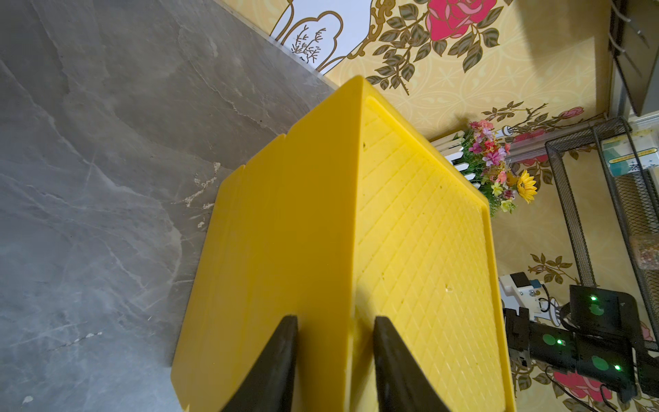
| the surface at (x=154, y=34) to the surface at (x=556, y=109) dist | 30.4 in. |
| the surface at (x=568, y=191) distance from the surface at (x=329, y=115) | 30.7 in. |
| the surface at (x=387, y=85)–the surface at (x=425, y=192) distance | 16.0 in. |
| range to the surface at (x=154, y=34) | 10.1 in. |
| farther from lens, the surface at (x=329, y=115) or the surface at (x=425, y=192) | The surface at (x=425, y=192). |
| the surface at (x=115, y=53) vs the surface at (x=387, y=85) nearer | The surface at (x=115, y=53). |
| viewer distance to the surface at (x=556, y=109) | 20.9 in. |
